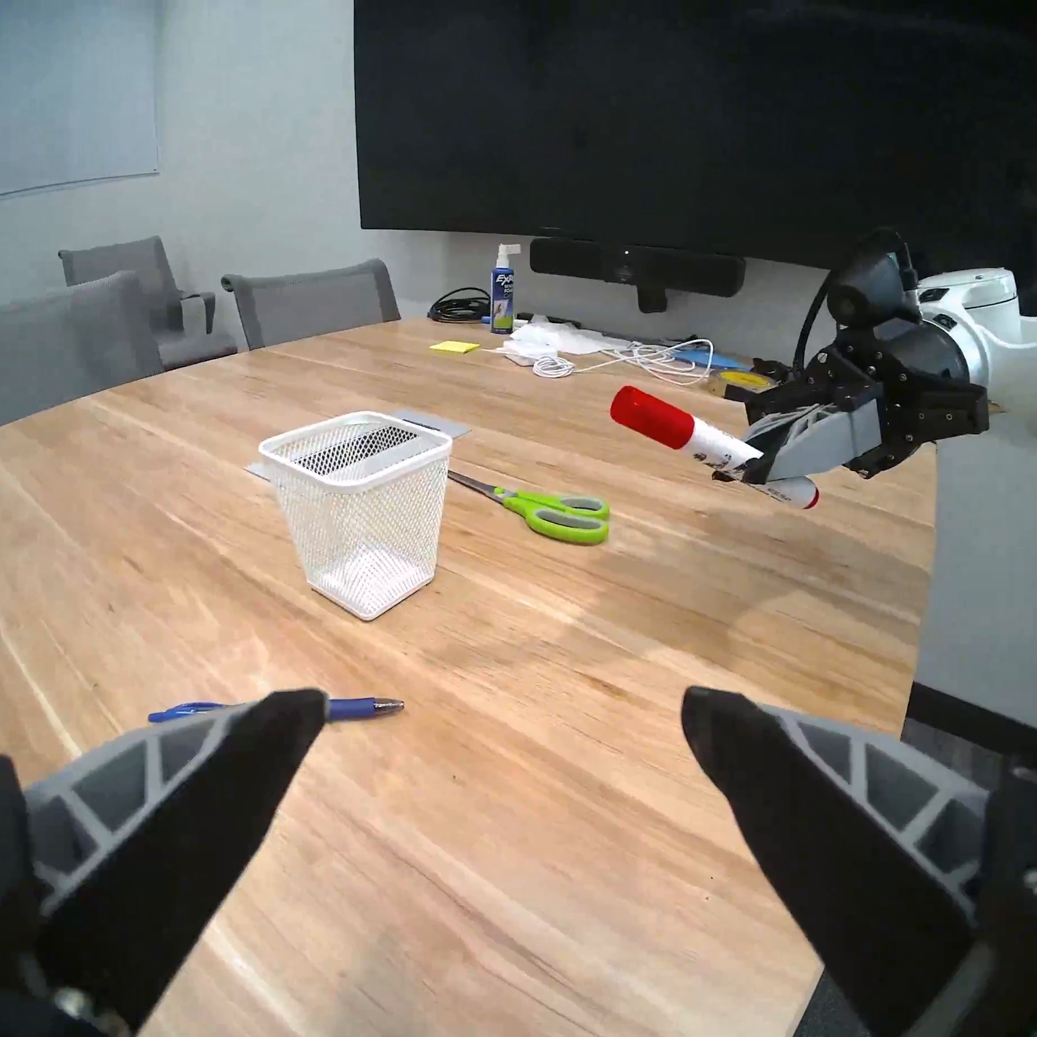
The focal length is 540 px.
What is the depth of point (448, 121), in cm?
114.0
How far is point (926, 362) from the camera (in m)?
0.27
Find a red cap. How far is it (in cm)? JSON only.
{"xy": [639, 411], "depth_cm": 22.6}
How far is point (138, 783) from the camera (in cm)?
6.7
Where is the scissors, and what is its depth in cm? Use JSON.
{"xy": [574, 519], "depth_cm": 47.3}
